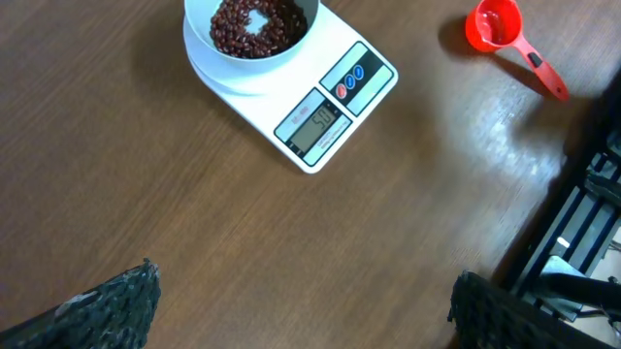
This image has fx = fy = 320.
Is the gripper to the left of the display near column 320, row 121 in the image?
yes
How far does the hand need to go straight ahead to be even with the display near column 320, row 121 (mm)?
253 millimetres
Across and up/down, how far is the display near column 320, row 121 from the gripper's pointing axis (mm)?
right by 10 millimetres, then down by 23 millimetres
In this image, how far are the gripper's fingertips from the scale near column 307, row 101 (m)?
0.261 metres
